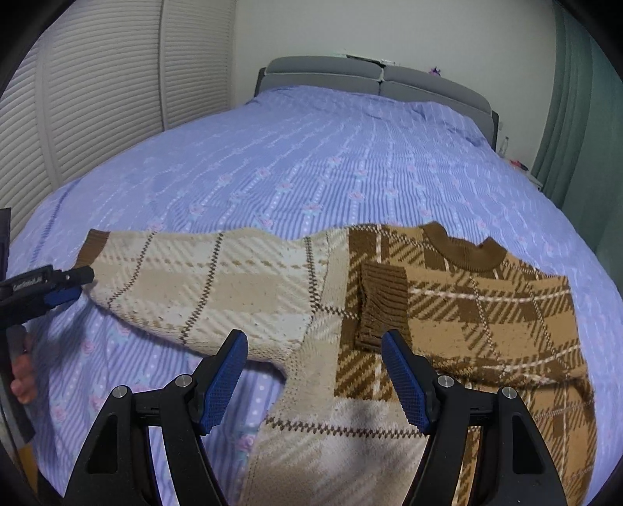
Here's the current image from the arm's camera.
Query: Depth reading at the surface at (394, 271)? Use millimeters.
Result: 213
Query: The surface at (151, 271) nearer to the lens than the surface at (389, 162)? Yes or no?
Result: Yes
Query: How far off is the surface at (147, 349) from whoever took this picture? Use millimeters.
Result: 165
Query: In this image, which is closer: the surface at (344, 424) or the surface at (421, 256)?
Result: surface at (344, 424)
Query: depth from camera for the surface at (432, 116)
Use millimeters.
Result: 997
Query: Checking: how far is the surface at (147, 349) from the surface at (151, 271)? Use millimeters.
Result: 86
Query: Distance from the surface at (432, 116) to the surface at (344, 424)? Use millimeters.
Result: 1406
